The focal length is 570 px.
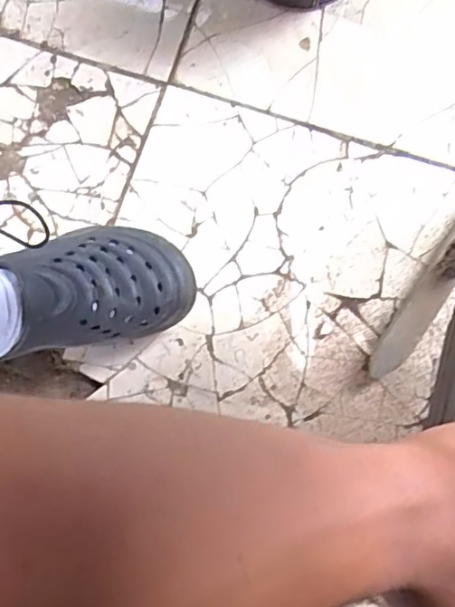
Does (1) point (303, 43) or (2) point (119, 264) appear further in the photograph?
(1) point (303, 43)

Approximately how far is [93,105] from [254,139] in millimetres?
177

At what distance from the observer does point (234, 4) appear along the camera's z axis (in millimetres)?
594

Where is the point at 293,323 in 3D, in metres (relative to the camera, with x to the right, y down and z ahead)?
(0.064, 0.019, 0.564)

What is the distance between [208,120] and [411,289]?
0.268m

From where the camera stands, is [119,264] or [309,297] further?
[309,297]

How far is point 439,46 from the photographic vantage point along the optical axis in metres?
0.602

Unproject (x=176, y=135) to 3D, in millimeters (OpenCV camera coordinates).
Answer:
(-53, -177, 584)

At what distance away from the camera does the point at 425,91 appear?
594mm

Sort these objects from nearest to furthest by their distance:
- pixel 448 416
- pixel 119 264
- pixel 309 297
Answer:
pixel 448 416, pixel 119 264, pixel 309 297

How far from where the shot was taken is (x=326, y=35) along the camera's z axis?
59.5 cm

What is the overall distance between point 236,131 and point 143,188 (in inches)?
4.53

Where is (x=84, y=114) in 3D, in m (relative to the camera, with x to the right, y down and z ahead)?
(-0.154, -0.203, 0.591)

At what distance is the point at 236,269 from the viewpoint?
0.573m

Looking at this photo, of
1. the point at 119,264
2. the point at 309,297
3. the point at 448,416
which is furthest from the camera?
the point at 309,297

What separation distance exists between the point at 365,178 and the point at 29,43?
38.6cm

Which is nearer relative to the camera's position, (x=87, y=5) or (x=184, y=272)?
(x=184, y=272)

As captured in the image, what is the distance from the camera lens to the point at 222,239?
1.888 feet

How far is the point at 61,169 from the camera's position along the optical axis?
578mm

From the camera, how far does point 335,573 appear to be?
0.201m

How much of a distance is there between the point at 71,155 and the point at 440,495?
0.480 metres

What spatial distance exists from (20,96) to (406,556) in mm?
558

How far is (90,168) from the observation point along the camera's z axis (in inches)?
22.61
